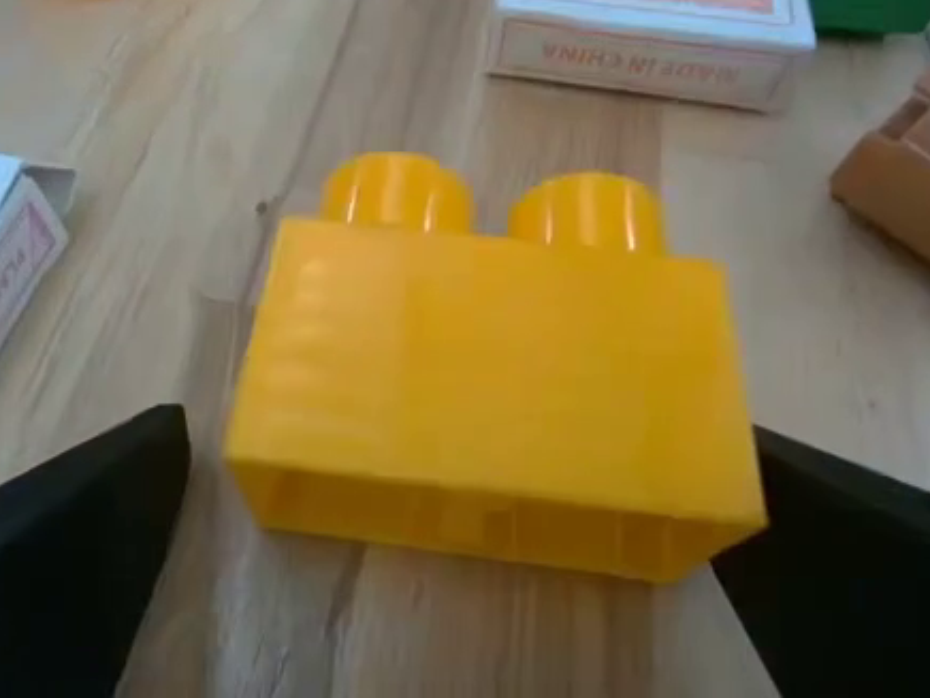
the yellow two-stud brick @ (500, 391) distance from viewpoint: 3 inches
